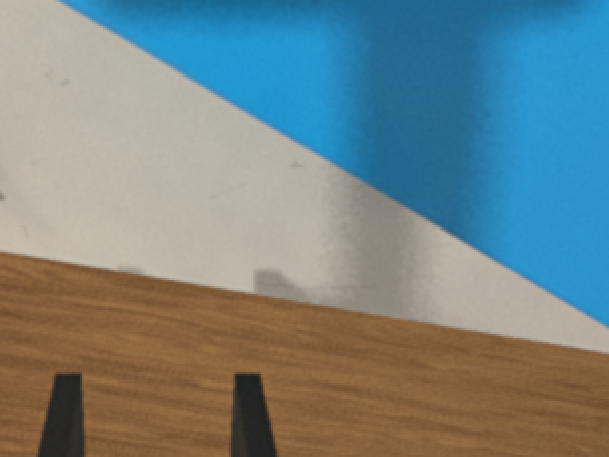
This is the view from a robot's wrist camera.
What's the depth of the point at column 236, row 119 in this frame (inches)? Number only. 7.9
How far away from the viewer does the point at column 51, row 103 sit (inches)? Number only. 7.5
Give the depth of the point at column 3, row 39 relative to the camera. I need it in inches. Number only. 7.1
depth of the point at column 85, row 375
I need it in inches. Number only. 54.6
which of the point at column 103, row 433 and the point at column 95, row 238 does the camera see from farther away point at column 103, row 433
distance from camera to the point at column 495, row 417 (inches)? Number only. 61.8
